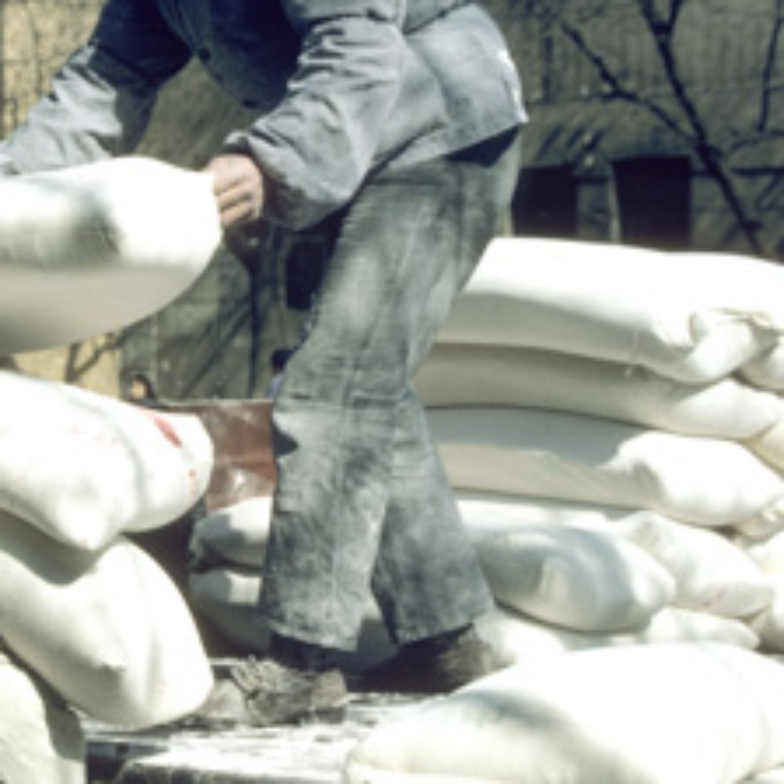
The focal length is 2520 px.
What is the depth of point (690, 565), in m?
5.027
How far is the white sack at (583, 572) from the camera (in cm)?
474.6
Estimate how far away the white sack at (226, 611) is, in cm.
499.6
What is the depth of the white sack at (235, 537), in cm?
501.2
